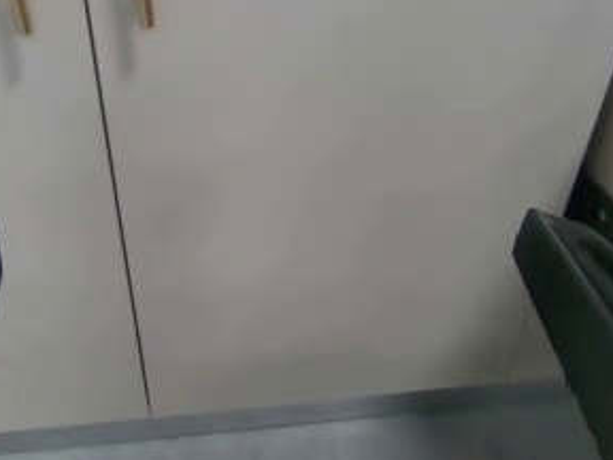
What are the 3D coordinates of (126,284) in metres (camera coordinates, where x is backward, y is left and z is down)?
(-0.613, 0.165, 0.048)

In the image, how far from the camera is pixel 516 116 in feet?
1.971

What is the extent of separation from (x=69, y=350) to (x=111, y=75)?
28.9 centimetres

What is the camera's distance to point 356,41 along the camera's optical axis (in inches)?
20.68

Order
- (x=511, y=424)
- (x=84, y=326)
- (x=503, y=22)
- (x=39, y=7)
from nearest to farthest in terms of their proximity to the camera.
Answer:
(x=39, y=7)
(x=503, y=22)
(x=84, y=326)
(x=511, y=424)

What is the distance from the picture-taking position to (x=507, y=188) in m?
0.646

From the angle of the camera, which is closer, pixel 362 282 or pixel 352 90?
pixel 352 90

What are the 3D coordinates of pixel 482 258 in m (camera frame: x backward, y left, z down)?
(-0.693, -0.162, 0.028)

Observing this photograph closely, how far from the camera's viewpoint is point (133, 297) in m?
0.625

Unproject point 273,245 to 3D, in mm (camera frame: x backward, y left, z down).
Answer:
(-626, 33, 14)

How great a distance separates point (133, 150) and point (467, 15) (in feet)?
0.871

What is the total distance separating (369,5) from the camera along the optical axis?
0.511 meters

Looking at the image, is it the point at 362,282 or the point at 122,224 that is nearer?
the point at 122,224

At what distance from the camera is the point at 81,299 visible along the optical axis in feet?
2.006

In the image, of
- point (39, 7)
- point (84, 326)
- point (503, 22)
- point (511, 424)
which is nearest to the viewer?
point (39, 7)

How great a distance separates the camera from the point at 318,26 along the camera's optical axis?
0.511 m

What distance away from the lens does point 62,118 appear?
19.77 inches

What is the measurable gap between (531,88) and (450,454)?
1.536 ft

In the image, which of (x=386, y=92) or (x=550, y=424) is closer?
(x=386, y=92)

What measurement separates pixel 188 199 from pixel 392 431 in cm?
46.0

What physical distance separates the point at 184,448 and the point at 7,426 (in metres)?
0.224

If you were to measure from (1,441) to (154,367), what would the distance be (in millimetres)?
259

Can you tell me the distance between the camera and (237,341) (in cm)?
69.1
